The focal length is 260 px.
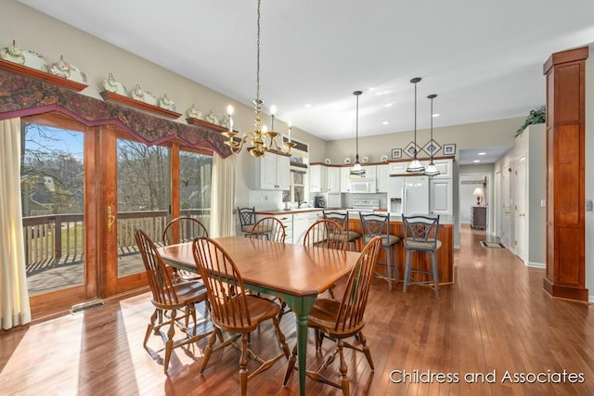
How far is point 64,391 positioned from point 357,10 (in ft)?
12.5

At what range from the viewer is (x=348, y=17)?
2648 mm

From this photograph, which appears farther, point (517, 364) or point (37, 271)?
point (37, 271)

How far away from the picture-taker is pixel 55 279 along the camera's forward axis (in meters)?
2.82

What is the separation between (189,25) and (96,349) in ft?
10.4

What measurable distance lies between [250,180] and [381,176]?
146 inches

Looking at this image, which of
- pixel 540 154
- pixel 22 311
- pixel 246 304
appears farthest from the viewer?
pixel 540 154

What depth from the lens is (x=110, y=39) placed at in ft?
9.95

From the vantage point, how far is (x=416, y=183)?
6.14m

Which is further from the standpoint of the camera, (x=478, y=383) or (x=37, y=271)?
(x=37, y=271)

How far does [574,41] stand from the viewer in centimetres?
307

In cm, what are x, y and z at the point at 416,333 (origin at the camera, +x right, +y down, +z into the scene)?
(108, 123, 236)

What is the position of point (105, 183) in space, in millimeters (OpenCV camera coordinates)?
(-2284, -177, 3098)

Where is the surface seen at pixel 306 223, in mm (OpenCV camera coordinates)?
(228, 587, 6094)

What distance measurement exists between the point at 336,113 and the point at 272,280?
4817 millimetres

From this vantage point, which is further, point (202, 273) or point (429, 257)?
point (429, 257)

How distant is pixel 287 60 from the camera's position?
11.5 ft

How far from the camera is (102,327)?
245 cm

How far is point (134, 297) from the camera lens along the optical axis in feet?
10.6

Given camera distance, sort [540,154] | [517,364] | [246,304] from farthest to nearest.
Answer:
[540,154], [517,364], [246,304]

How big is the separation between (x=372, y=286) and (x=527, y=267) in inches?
124

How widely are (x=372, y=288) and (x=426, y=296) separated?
0.66 meters

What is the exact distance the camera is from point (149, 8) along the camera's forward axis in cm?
253
